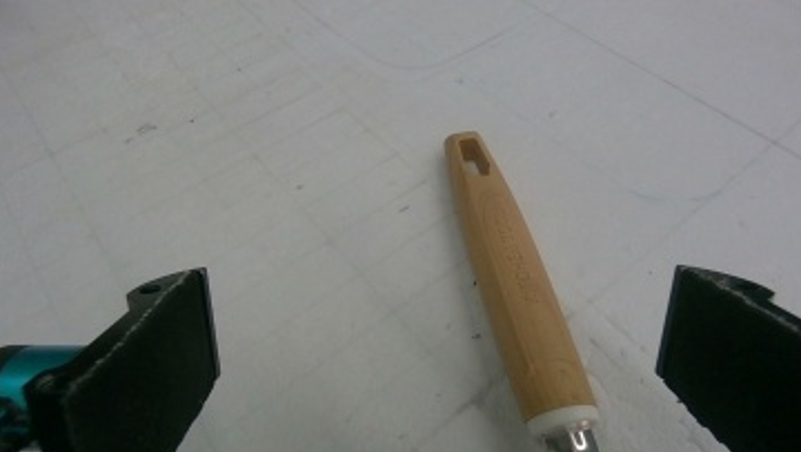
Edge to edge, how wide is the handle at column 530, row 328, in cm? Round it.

2

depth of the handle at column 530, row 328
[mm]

141

